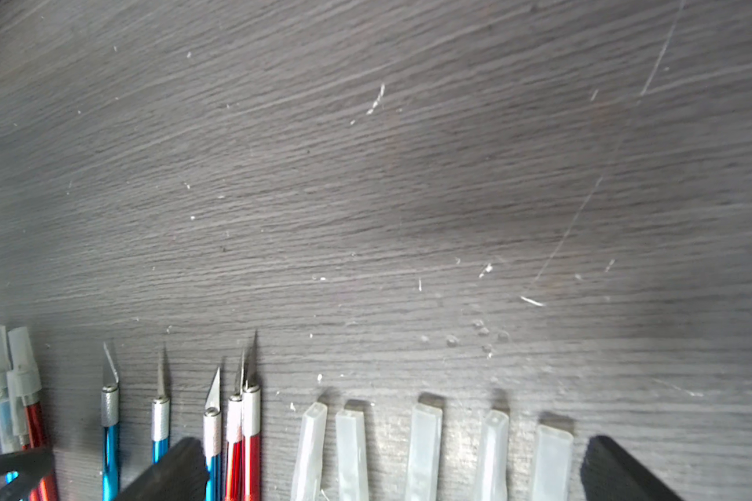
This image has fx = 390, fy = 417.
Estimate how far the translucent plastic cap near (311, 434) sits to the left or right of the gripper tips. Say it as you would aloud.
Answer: Left: four centimetres.
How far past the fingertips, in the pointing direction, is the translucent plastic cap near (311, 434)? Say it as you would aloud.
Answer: Five centimetres.
